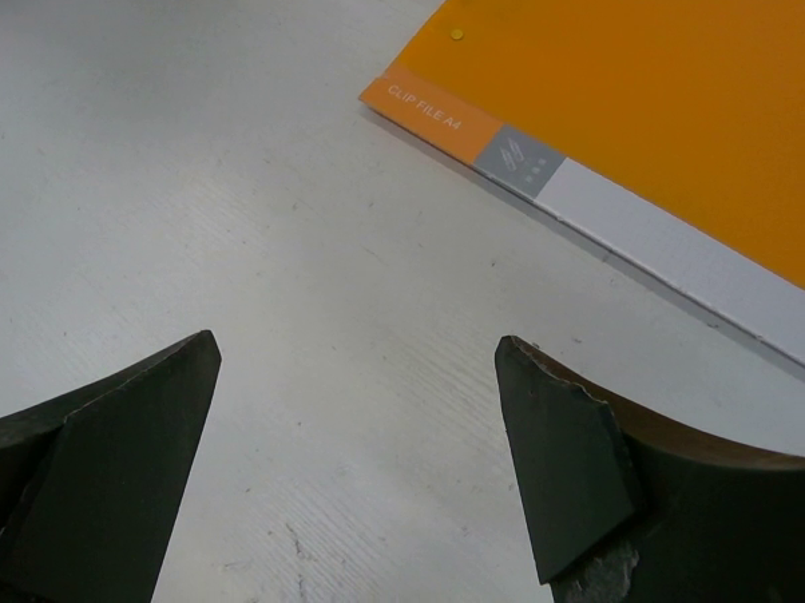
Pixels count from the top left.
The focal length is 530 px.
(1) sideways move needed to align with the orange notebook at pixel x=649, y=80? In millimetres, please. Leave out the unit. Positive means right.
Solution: 168
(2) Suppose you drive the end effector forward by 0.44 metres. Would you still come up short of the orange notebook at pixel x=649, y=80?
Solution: no
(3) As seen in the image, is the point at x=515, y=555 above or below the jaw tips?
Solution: below
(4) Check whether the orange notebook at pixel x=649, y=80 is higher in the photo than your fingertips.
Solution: yes
